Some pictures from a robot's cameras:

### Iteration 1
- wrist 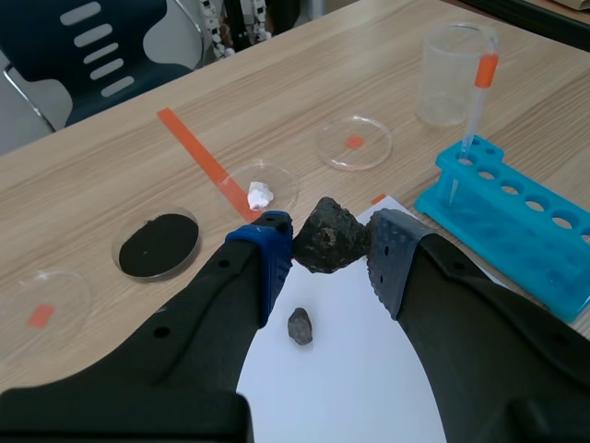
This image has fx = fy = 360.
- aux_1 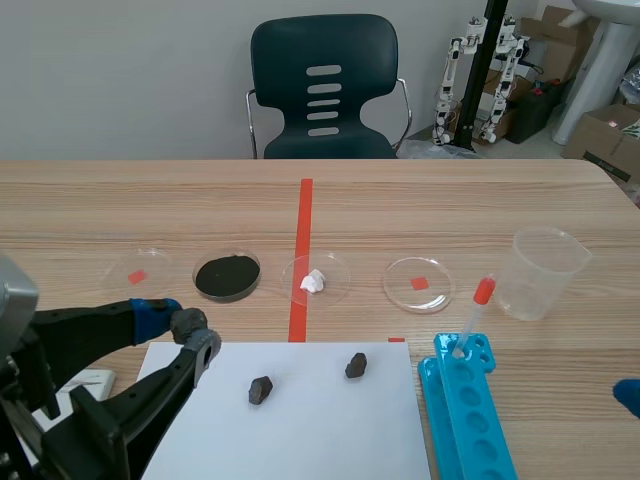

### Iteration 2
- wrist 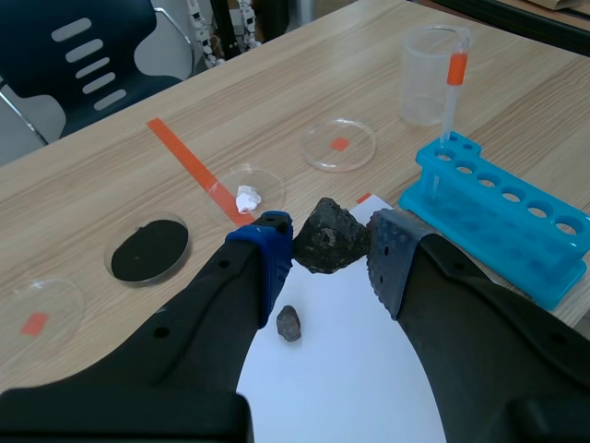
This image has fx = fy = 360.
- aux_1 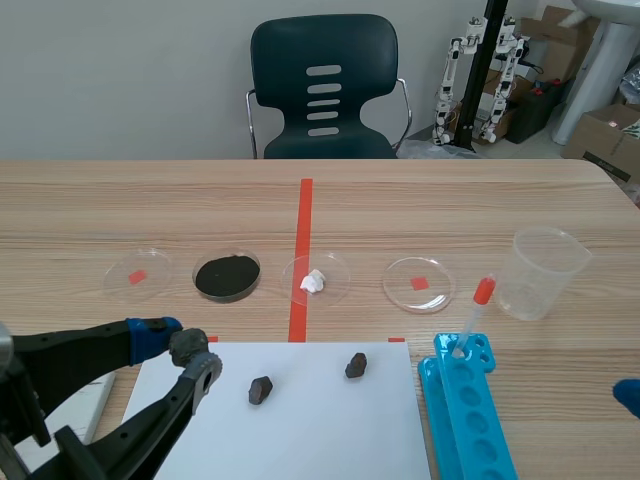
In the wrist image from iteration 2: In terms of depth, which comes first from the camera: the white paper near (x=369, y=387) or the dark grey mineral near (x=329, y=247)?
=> dark grey mineral
